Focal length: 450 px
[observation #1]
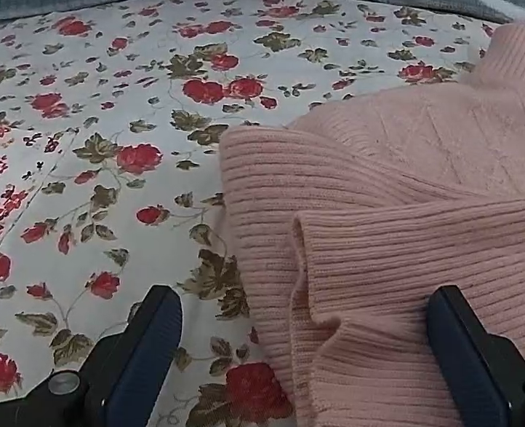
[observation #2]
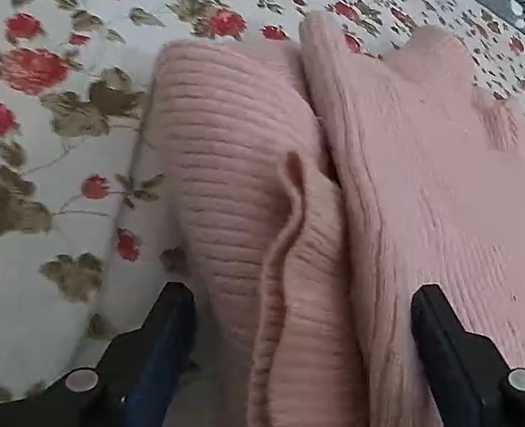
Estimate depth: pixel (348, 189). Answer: 109 mm
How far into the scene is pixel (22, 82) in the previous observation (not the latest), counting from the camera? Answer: 238 mm
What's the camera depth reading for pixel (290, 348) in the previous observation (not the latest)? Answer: 106 mm
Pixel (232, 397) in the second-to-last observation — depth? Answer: 115 mm
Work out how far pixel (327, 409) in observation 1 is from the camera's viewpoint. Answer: 88 mm
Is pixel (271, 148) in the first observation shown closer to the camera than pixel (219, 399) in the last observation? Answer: No
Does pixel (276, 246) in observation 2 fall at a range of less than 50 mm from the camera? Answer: No
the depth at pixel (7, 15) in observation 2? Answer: 127 mm
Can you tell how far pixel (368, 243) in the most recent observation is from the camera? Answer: 102 mm
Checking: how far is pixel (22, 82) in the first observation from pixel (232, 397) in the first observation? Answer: 225 mm
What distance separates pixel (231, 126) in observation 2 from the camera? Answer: 108 mm
